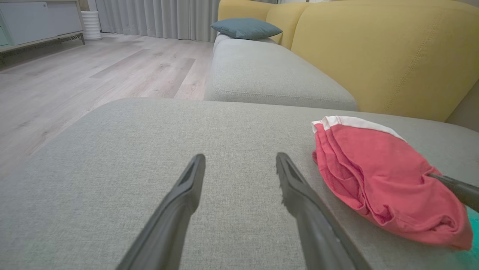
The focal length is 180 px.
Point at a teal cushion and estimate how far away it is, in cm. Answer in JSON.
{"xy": [245, 28], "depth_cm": 149.2}
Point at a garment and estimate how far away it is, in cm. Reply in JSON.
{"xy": [375, 171], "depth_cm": 20.4}
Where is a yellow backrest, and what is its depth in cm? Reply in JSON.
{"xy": [394, 47], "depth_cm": 57.2}
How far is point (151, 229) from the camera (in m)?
0.061
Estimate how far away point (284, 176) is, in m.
0.087
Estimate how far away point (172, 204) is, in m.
0.071
